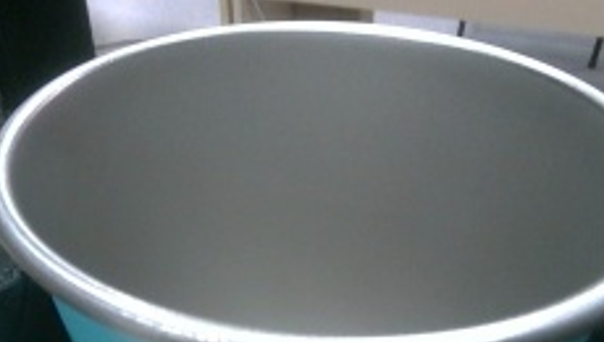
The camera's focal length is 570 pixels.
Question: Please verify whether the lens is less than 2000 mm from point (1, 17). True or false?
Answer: true

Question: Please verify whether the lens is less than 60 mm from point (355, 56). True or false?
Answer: false

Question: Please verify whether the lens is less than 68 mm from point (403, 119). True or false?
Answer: false

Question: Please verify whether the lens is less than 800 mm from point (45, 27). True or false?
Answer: false

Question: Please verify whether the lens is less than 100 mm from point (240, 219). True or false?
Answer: false

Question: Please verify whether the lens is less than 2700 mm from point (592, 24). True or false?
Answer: true

